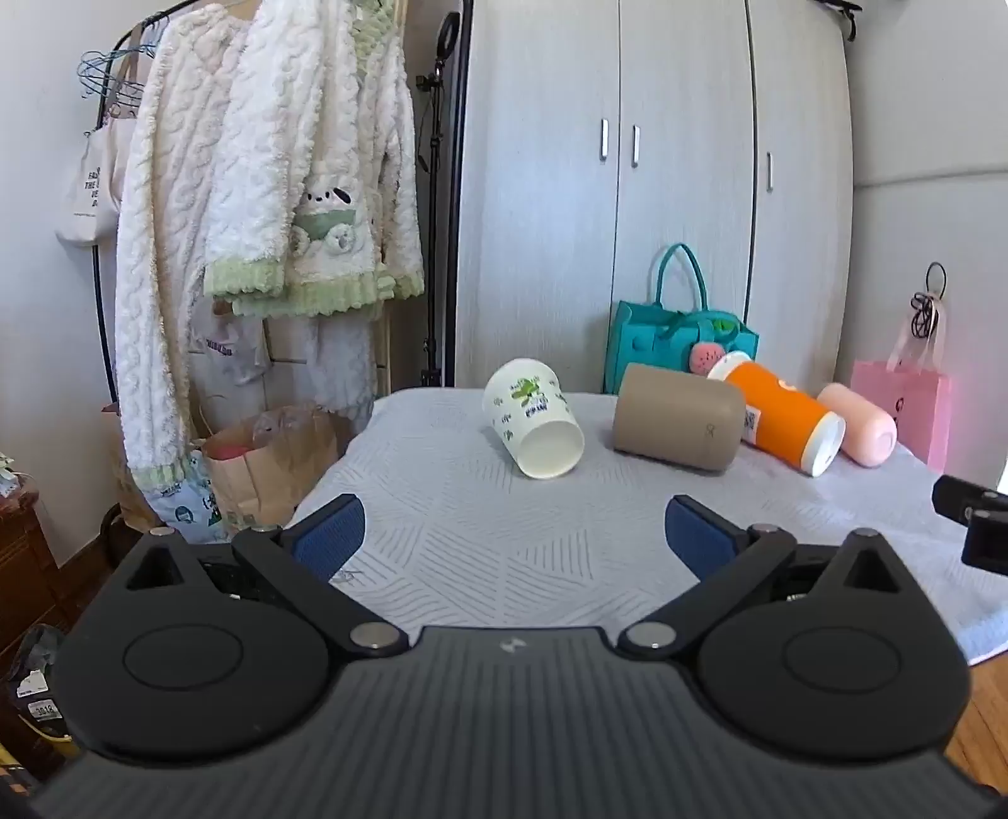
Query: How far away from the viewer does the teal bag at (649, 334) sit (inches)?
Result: 33.1 inches
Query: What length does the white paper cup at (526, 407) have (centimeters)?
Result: 10.1 centimeters
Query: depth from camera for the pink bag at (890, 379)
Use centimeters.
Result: 80.1 centimeters
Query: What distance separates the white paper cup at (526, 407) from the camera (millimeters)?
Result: 344 millimeters
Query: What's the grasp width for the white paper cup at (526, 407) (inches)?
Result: 2.2 inches
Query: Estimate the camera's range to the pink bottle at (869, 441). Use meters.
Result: 0.360 meters
